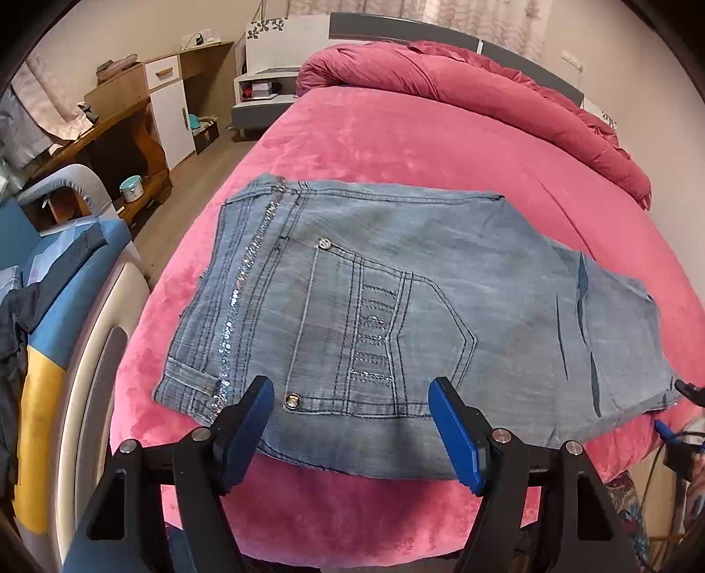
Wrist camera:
Question: Determine whether the spot at (177, 403) or the spot at (546, 290) is closer to the camera.
Answer: spot at (177, 403)

Question: Determine whether the spot at (409, 309) or the spot at (242, 389) is closer to the camera.
Answer: spot at (242, 389)

Question: Determine whether the spot at (246, 102) or the spot at (551, 422) is closer to the camera.
Answer: spot at (551, 422)

Question: Estimate how far the spot at (551, 422) lies from the spot at (546, 290) in the physical scene. In millimeters, please. Just the number.
Answer: 126

Question: Estimate depth: the spot at (172, 369). In millimeters, please. Just the number.
Answer: 156

Question: What's the 3D distance the spot at (246, 102) to the spot at (242, 389) (millimeters)? Just the number.
Answer: 1751

